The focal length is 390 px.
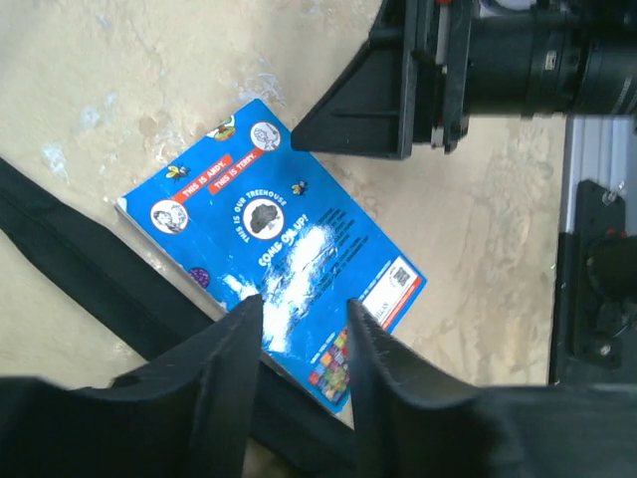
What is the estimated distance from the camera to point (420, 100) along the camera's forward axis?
0.216 m

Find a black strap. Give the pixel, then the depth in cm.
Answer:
[91, 259], 24.5 cm

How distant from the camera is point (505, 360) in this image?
0.361 metres

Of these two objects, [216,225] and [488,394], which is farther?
[216,225]

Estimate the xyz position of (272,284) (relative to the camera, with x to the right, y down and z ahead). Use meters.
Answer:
(-0.036, 0.029, 0.266)

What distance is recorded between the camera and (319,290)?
279mm

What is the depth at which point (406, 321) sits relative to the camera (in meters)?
0.328

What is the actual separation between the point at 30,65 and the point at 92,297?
15.9cm

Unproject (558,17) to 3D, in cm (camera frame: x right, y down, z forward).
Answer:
(11.9, -11.4, 19.5)

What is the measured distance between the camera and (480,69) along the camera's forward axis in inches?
8.25

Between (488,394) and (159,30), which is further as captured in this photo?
(159,30)

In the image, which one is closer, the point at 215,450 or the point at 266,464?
the point at 215,450

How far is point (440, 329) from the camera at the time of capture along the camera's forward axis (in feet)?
1.114

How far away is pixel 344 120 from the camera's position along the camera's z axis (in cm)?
22.6

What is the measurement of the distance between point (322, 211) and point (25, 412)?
262mm

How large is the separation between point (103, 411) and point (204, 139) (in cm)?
24.7

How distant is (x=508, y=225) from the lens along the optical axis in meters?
0.393

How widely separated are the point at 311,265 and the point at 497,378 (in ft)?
0.700
